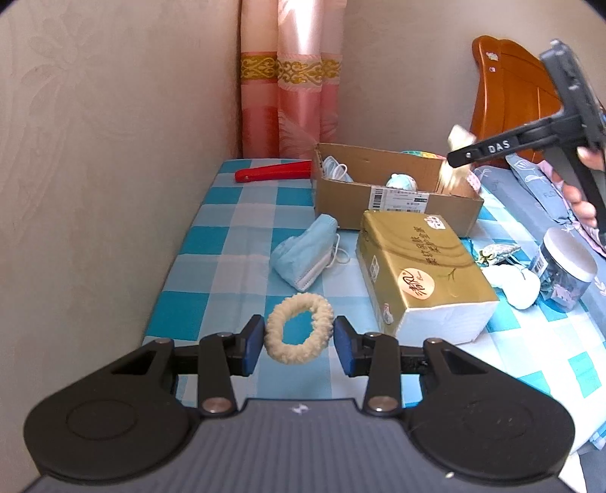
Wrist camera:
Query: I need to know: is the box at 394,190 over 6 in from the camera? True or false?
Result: true
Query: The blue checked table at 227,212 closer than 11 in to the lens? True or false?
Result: false
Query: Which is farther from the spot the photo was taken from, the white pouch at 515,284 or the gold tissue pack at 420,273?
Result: the white pouch
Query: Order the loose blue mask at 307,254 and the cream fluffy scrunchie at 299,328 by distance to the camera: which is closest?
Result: the cream fluffy scrunchie
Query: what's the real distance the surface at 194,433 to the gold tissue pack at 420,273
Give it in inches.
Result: 7.8 in
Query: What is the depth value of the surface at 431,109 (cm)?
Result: 104.2 cm
